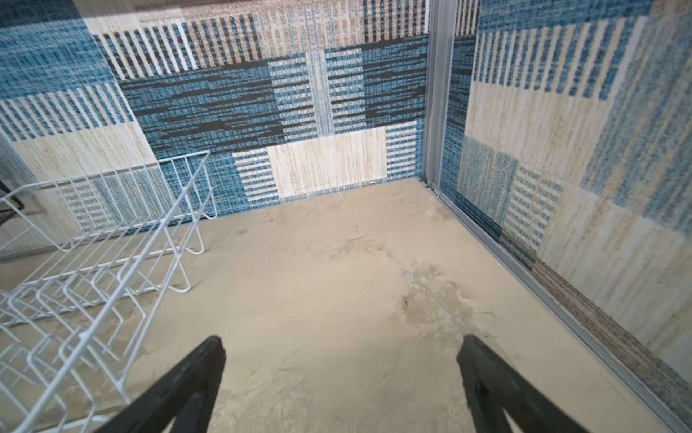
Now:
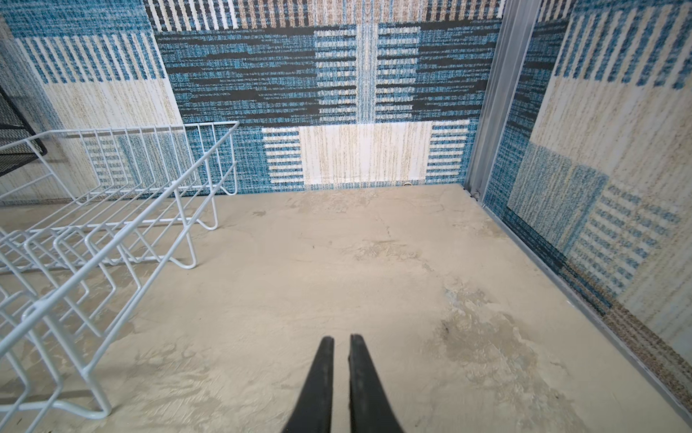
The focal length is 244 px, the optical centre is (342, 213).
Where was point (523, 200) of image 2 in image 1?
[467, 185]
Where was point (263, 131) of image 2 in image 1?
[234, 156]
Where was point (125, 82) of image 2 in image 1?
[95, 129]
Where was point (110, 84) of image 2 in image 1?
[80, 134]
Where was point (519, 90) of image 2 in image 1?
[451, 92]
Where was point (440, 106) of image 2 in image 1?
[389, 112]
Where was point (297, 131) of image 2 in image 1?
[266, 151]
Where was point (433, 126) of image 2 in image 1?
[386, 130]
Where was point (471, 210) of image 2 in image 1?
[426, 200]
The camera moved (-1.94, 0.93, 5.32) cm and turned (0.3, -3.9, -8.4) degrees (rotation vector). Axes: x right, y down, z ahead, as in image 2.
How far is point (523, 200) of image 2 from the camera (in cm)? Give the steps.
Match in image 1: (467, 185)
Lens distortion: small
Without the rotation = (467, 185) rotated by (-0.3, 3.9, 8.4) degrees = (491, 206)
Shift in x = 491 - 523 = -32 px
Pixels from centre = 491 - 342 = 149 px
Depth = (focal length × move right - pixels from centre × move ahead) / shift = (244 × (-1.94) - 149 × 5.32) / (-32) = (-473.36 - 792.68) / (-32) = -1266.04 / (-32) = 39.6 cm
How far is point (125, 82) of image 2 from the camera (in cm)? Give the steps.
Match in image 1: (95, 129)
Lens distortion: small, but non-square pixels can throw off triangulation
Depth ≈ 41.4 cm
